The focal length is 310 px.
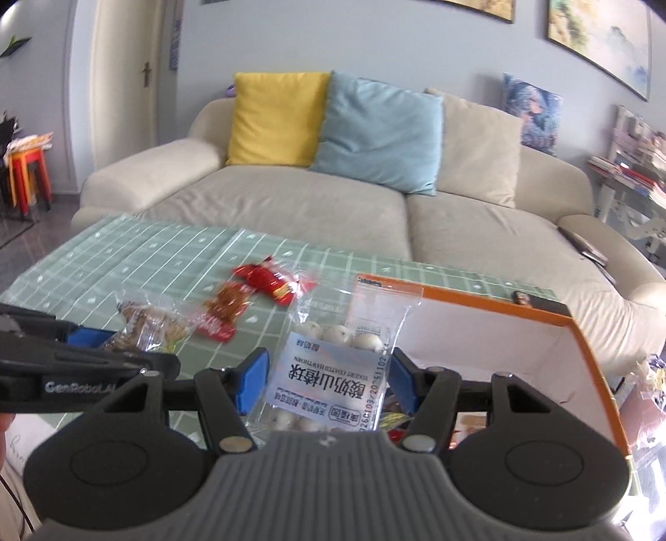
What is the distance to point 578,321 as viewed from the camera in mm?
623

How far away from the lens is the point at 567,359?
30.3cm

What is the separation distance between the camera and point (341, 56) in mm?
1152

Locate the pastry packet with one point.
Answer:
(149, 328)

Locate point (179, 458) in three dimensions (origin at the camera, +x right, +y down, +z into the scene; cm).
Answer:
(-2.9, 3.5, 4.8)

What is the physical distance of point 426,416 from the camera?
0.067m

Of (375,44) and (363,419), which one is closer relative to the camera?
(363,419)

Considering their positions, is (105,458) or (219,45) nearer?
(105,458)

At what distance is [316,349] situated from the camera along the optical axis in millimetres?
138

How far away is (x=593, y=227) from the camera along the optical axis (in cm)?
94.8

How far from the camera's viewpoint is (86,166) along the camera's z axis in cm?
173.1

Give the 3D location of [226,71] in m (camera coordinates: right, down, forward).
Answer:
(-0.517, -1.054, 1.251)

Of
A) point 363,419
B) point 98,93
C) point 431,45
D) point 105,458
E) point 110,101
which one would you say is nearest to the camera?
point 105,458

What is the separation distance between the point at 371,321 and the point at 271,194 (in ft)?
2.460

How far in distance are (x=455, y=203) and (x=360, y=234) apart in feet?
1.392

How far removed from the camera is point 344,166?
1010 mm

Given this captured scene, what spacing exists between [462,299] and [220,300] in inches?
13.12

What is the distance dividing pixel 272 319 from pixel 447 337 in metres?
0.240

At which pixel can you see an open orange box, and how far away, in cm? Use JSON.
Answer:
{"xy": [478, 302], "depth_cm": 32.9}
